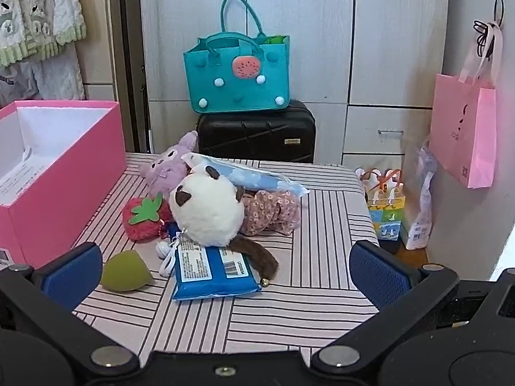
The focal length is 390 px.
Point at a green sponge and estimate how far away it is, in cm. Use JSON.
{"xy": [125, 271], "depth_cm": 35.8}
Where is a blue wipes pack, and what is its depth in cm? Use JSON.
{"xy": [213, 273], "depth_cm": 36.8}
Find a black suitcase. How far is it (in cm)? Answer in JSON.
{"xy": [258, 133], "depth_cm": 110.9}
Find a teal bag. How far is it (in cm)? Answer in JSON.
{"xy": [237, 73], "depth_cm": 106.3}
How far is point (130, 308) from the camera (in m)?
0.345
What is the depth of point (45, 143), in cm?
59.9
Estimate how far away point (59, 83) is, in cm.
134.8
